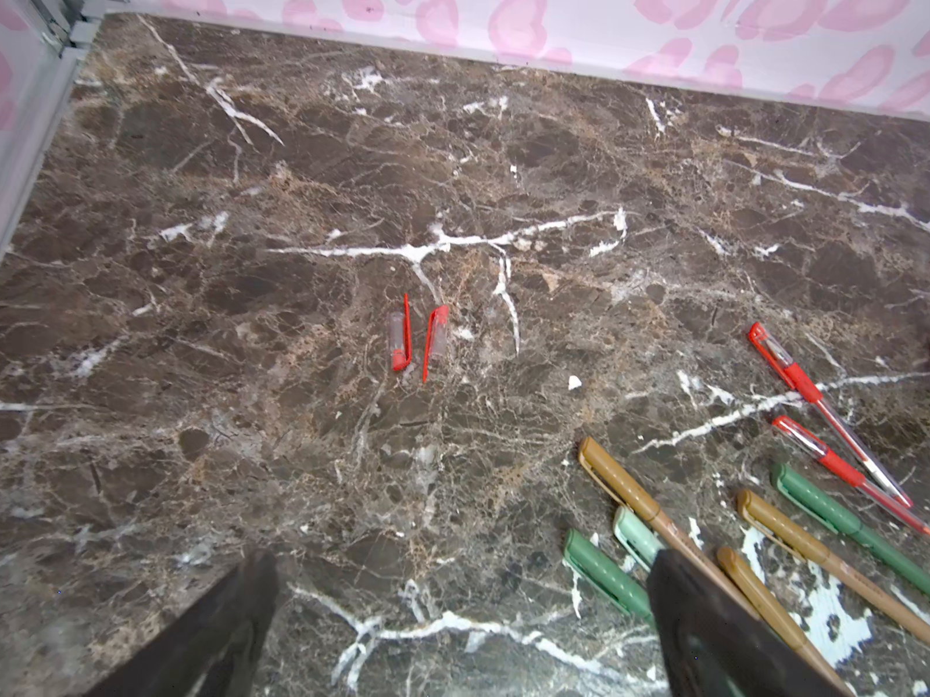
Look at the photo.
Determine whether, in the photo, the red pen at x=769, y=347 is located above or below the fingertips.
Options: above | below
above
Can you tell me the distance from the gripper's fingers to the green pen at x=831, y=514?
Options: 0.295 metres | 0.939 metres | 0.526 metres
0.295 metres
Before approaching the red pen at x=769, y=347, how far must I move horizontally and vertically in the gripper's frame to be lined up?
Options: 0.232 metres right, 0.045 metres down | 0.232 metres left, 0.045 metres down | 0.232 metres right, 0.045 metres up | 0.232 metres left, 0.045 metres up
0.232 metres right, 0.045 metres down
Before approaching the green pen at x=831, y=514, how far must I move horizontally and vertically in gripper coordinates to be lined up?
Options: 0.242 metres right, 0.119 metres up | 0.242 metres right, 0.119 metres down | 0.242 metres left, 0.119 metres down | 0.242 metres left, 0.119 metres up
0.242 metres right, 0.119 metres down
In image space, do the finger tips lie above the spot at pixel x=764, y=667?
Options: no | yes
yes
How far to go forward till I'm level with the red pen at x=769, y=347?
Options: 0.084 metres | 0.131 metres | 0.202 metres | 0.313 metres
0.202 metres
